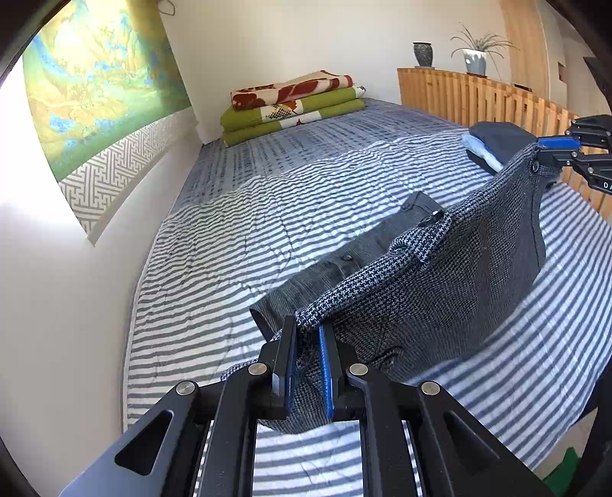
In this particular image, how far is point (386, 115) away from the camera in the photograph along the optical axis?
1.150 metres

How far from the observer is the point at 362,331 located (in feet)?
0.369

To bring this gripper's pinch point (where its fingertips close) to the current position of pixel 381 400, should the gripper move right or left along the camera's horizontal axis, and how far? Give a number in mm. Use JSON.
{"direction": "right", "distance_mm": 23}

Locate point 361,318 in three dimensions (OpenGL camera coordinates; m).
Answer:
(0.026, -0.028, -0.110)

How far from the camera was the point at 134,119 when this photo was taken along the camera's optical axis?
1.897 feet

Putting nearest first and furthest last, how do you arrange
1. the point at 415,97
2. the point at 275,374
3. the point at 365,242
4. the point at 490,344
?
the point at 275,374
the point at 490,344
the point at 365,242
the point at 415,97

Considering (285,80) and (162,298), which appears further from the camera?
(285,80)

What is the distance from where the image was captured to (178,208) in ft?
2.776

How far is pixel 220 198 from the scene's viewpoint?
0.753 m

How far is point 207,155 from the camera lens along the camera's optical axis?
134.0 cm

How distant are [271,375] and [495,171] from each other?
0.786m

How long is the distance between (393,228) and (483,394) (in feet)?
1.093

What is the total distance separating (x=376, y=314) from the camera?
110 mm

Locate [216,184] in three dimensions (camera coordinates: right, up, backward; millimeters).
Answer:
(-380, 321, -906)

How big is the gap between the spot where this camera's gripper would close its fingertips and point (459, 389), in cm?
27.8

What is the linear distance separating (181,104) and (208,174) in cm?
69.7

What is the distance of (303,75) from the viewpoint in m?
1.409

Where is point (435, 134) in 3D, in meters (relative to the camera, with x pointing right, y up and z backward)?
(0.584, 0.575, -0.848)

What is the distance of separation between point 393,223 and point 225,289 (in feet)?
1.194

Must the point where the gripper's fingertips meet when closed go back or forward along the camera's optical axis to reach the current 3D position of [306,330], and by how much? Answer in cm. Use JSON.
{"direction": "back", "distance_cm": 2.4}

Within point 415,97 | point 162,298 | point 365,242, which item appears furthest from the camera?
point 415,97

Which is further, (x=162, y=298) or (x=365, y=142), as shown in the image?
(x=365, y=142)

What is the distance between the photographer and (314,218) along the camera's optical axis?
562mm

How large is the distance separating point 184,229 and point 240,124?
90.4cm

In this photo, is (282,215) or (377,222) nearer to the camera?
(377,222)

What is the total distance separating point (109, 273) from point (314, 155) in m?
0.806

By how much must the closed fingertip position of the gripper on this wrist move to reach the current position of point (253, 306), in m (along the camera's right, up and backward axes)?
(-0.086, -0.040, -0.244)
